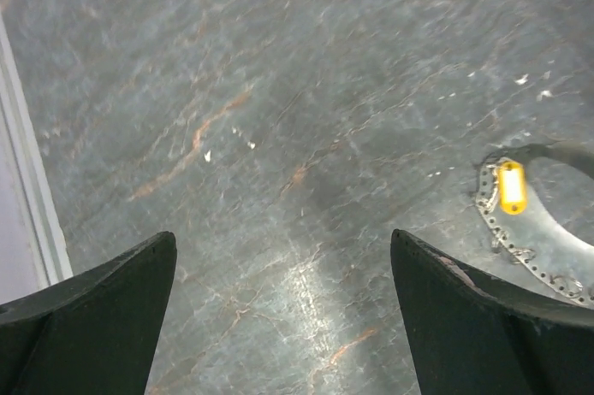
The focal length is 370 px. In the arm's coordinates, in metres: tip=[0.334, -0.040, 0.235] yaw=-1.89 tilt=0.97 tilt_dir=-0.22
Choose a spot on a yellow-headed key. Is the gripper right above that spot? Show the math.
Yellow-headed key: at (511, 174)
Going straight down, the gripper lands at: (316, 227)
Error right in the image ≈ 0.181 m
Error up in the image ≈ 0.047 m
Image right, in the arm's axes = (cos(yaw), sin(yaw)) = (cos(-1.89), sin(-1.89)) = (-0.314, -0.949)
Image up, in the arm's axes = (-sin(yaw), cos(yaw)) = (0.949, -0.314)
Move = error right × image right + error up × image up = 0.181 × (-0.314, -0.949) + 0.047 × (0.949, -0.314) = (-0.012, -0.187) m
Target = tip + move = (0.334, -0.040) + (-0.012, -0.187) = (0.322, -0.227) m
Length of the move = √((-0.012)² + (-0.187)²) = 0.187 m
Lined up (within 0.02 m)? 0.187 ≥ 0.02, so no
